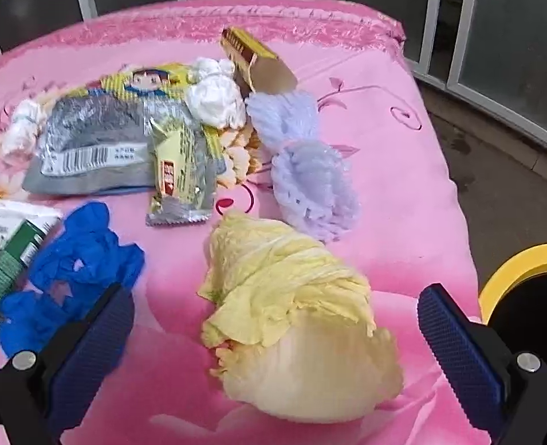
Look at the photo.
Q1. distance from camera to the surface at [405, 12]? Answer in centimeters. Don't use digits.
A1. one hundred eleven centimetres

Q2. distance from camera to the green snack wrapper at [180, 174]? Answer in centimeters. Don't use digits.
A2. twenty-one centimetres

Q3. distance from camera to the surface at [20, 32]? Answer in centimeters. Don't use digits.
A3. one hundred four centimetres

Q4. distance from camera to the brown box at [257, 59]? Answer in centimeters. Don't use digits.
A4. twenty-seven centimetres

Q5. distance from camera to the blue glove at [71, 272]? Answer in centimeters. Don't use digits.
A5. seventeen centimetres

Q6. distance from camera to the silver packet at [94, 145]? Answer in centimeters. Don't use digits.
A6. twenty-seven centimetres

